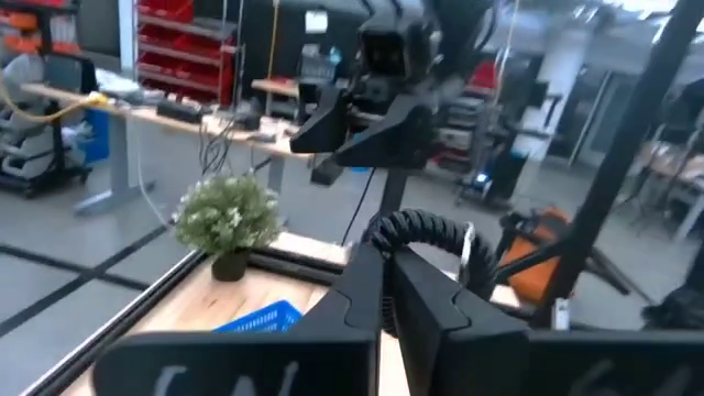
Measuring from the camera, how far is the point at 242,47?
4.533 m

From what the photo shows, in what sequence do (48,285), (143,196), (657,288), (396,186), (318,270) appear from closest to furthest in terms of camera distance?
(396,186) < (318,270) < (48,285) < (143,196) < (657,288)

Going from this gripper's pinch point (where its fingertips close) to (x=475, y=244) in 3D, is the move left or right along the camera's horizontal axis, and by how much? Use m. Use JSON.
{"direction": "right", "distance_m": 0.027}

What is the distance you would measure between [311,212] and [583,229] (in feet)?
8.449

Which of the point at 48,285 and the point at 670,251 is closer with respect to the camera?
the point at 48,285

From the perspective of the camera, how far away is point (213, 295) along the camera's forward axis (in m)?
0.677

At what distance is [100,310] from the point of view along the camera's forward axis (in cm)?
164.9

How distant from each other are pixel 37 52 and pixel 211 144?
4.125 feet

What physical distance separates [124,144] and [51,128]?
0.462 metres

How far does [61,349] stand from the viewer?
1425 millimetres

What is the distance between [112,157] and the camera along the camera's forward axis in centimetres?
255.2

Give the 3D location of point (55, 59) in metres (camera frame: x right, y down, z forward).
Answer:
(-1.790, -0.844, 2.108)

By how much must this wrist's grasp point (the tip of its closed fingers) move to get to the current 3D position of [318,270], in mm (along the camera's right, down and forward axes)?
(-92, 136, 695)

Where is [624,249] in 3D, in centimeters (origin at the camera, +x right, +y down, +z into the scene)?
(288.3, 51.4, 377.3)

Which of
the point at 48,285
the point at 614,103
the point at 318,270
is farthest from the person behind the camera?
the point at 614,103

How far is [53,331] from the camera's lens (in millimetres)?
1495

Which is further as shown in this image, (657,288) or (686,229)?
(686,229)

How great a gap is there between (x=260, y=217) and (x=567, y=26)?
5.185m

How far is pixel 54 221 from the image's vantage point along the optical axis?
7.294 feet

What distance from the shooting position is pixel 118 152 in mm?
2542

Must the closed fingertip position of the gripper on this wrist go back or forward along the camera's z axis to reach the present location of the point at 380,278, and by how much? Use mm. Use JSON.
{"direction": "back", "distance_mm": 30}

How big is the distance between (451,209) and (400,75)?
3710 mm

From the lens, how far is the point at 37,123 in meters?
2.315

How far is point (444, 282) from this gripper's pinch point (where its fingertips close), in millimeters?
34

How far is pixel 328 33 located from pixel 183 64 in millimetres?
1906

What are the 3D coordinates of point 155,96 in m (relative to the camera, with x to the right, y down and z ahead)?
(-1.301, -0.685, 2.309)
